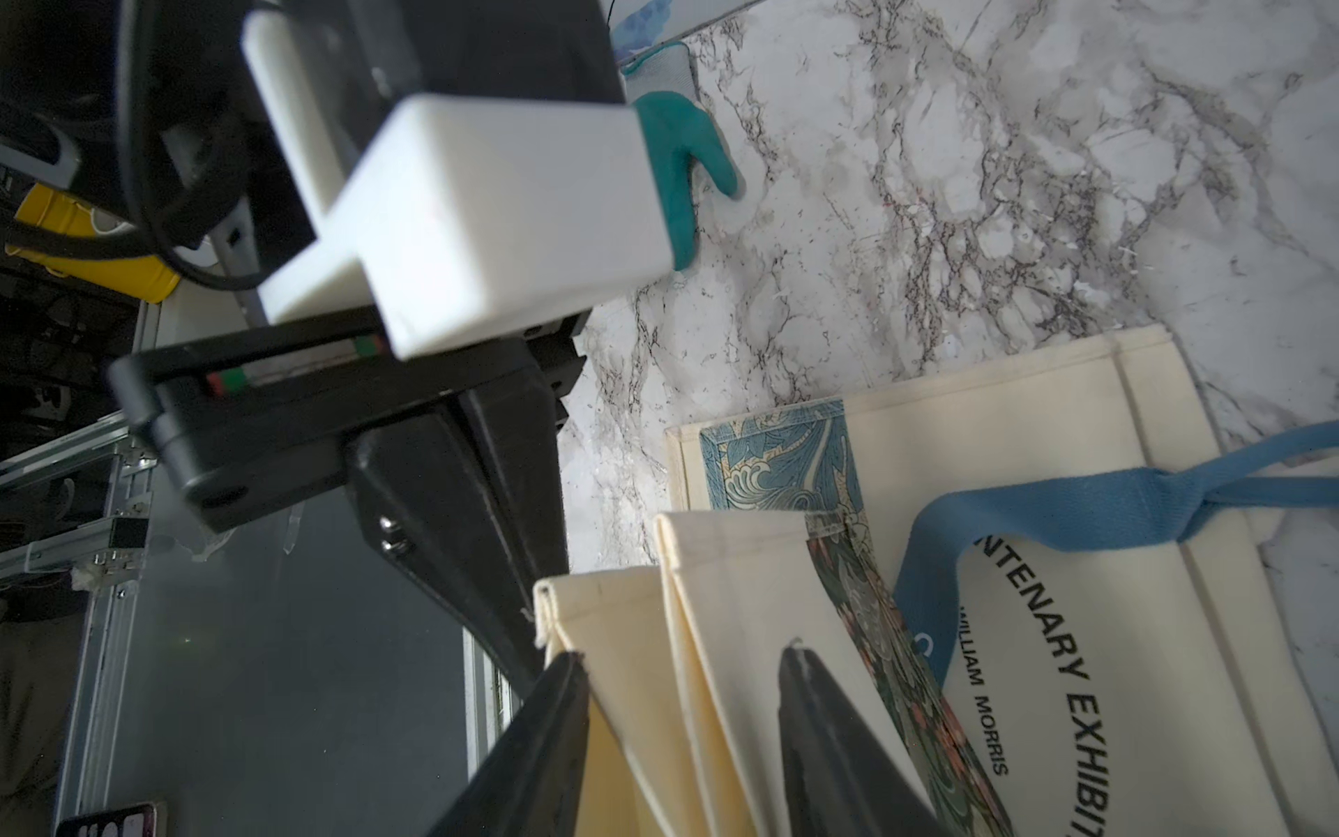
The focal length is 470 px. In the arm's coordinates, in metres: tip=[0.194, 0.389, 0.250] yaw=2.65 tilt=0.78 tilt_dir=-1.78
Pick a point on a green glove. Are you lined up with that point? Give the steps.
Green glove: pixel (676, 126)
Where the gripper would land if lowered straight down: (676, 683)
Offset right in the picture ≈ -0.062 m
Offset up in the picture ≈ 0.365 m
Picture right, in the arm's axes = (cos(yaw), sin(yaw)) = (cos(2.65), sin(2.65)) = (-0.882, 0.472)
Picture up, in the arm's axes = (-sin(yaw), cos(yaw)) = (-0.472, -0.882)
Move = offset right * picture right + offset up * picture up = -0.062 * (-0.882, 0.472) + 0.365 * (-0.472, -0.882) = (-0.118, -0.351) m
Target = tip + move = (0.194, 0.389) + (-0.118, -0.351) = (0.076, 0.038) m
Length of the move = sqrt((-0.118)^2 + (-0.351)^2) = 0.370 m
Lined up (within 0.02 m)? 0.370 >= 0.02, so no
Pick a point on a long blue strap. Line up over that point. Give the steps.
Long blue strap: pixel (1141, 507)
Where the gripper would land if lowered straight down: (676, 683)
Offset right in the picture ≈ 0.200 m
Offset up in the picture ≈ 0.050 m
Picture right, in the arm's axes = (cos(yaw), sin(yaw)) = (cos(2.65), sin(2.65)) = (-0.882, 0.472)
Picture up, in the arm's axes = (-sin(yaw), cos(yaw)) = (-0.472, -0.882)
Move = offset right * picture right + offset up * picture up = 0.200 * (-0.882, 0.472) + 0.050 * (-0.472, -0.882) = (-0.200, 0.050) m
Target = tip + move = (0.194, 0.389) + (-0.200, 0.050) = (-0.006, 0.439) m
Length of the move = sqrt((-0.200)^2 + 0.050^2) = 0.206 m
Lined up already (within 0.02 m)? 0.206 >= 0.02, so no
